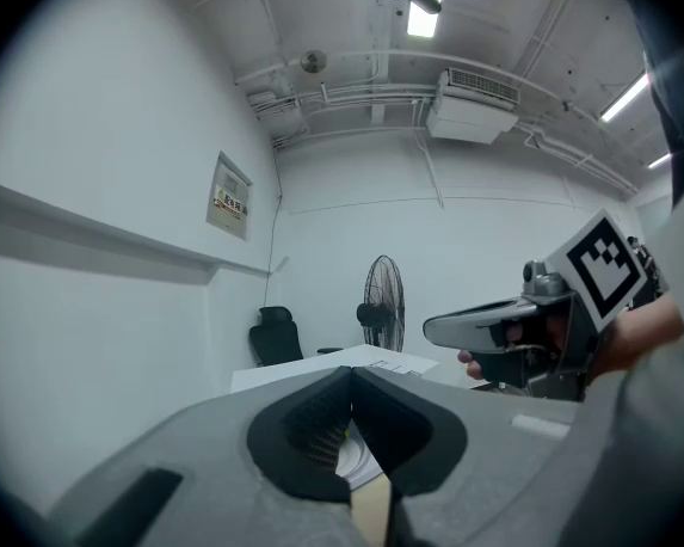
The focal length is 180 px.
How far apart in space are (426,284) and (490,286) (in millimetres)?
747

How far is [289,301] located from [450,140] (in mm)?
2779

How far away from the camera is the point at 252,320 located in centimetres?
137.7

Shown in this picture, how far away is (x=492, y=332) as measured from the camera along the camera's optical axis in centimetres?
11.2

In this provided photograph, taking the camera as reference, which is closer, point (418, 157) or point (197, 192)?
point (197, 192)

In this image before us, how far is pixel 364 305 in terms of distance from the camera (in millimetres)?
1220

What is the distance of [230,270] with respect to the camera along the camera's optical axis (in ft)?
3.899

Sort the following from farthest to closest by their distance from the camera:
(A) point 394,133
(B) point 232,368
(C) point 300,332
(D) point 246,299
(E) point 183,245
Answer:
(A) point 394,133
(C) point 300,332
(D) point 246,299
(B) point 232,368
(E) point 183,245

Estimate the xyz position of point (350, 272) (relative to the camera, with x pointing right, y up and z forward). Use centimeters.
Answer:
(8.0, 0.7, 173.1)

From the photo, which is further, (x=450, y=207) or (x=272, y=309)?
(x=450, y=207)

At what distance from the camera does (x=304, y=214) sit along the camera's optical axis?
186.0 centimetres

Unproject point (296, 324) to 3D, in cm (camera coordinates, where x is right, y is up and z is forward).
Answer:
(-44.9, -49.9, 171.8)

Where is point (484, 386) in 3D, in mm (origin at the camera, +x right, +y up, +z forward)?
(1523, -1216, 1424)

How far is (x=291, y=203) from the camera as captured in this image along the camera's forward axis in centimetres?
189.2

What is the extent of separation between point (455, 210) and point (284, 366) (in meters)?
2.099

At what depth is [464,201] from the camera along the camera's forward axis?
5.628ft

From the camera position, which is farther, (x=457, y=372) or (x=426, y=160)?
(x=426, y=160)

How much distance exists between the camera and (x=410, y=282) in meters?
1.664

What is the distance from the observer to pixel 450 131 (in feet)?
5.095

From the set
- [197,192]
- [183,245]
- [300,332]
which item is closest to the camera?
[183,245]

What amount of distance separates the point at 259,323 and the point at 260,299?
0.211m

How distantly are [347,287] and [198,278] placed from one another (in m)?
1.215

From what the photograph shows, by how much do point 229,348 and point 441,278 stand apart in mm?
1892
